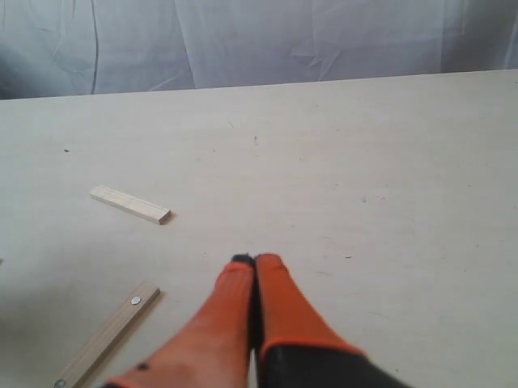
jaw alignment to the holed stick near (106, 335):
114 millimetres left / 150 millimetres down.
gripper lateral delta to the plain stick near (130, 204):
132 millimetres left.
